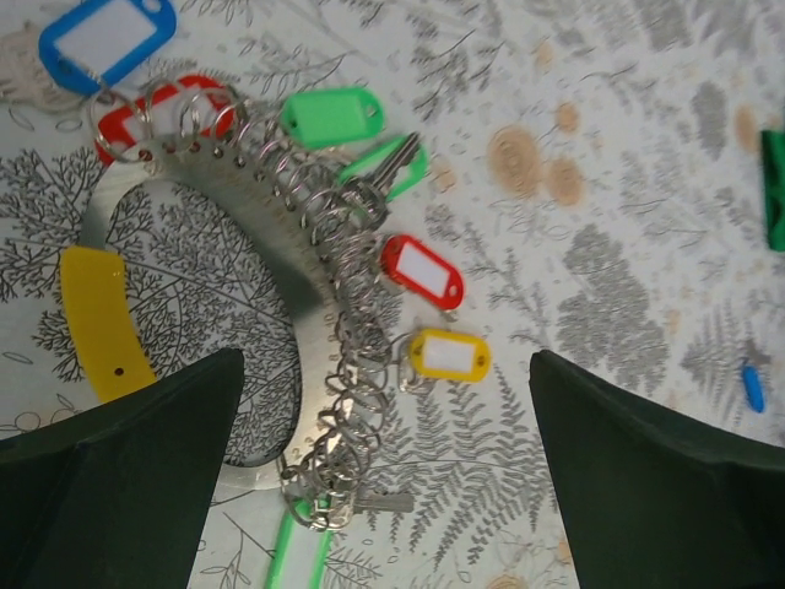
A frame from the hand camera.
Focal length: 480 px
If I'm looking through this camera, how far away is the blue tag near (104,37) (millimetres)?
155
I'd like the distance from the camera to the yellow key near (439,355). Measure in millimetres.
220
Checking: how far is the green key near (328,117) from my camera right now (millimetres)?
195
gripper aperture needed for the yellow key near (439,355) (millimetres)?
21
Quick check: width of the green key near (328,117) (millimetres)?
22
